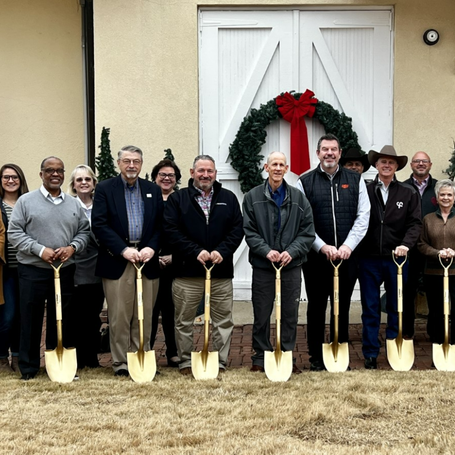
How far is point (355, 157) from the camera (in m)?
6.930
